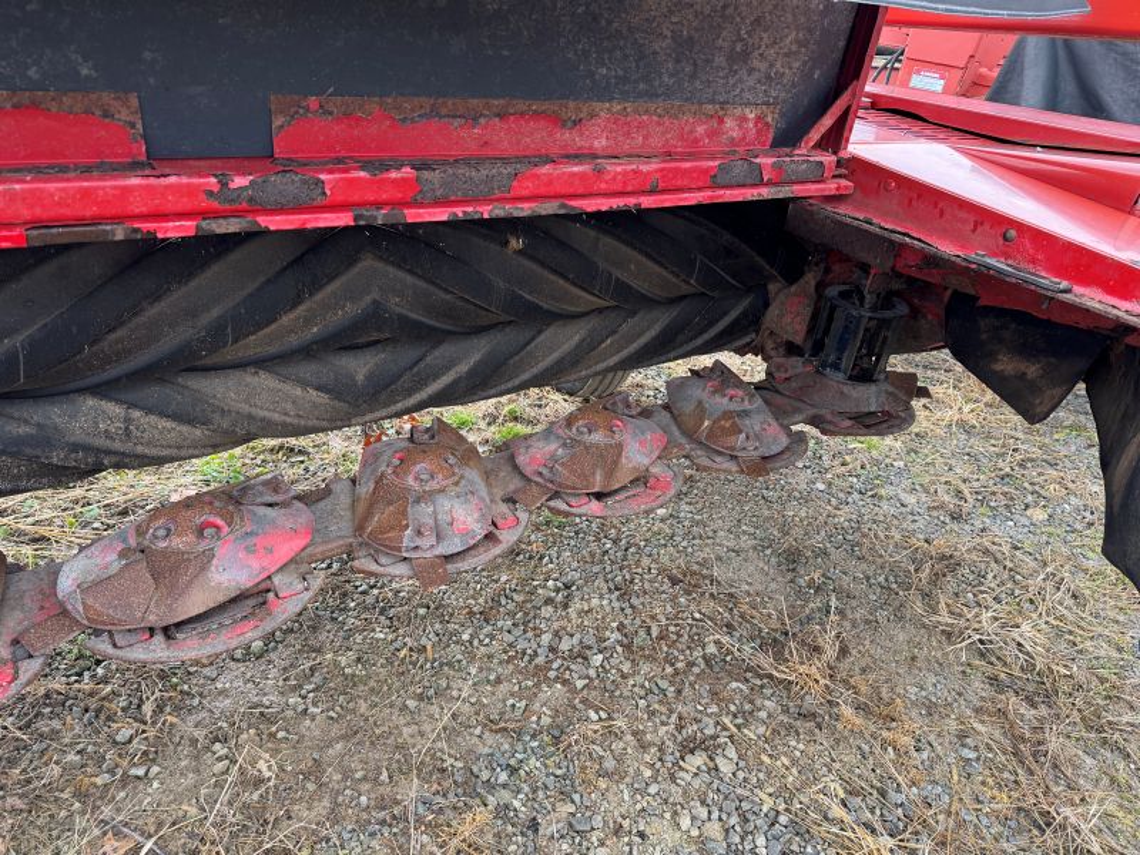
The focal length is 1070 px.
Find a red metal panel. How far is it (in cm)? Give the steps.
Location: (510, 127)
Opposite edges: (275, 127), (771, 127)
Size in pixels = 771 − 275 = 496 px
Actual size ≈ 80.0 cm
Depth = focal length × actual size ÷ size in pixels = 1070 × 80.0 ÷ 496 = 172.6 cm
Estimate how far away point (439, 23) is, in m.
1.61
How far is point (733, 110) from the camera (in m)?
1.95
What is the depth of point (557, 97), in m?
1.76
